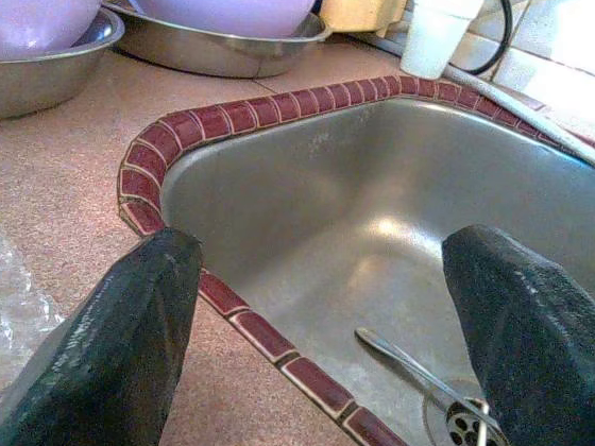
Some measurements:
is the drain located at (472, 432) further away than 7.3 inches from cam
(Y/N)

Y

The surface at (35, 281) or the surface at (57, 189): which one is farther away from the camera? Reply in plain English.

The surface at (57, 189) is deeper.

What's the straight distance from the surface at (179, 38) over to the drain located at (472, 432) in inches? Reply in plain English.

About 12.5 inches.

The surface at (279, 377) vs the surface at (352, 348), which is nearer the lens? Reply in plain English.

The surface at (279, 377) is the nearer one.

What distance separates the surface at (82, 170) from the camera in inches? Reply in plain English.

Roughly 6.0 inches.

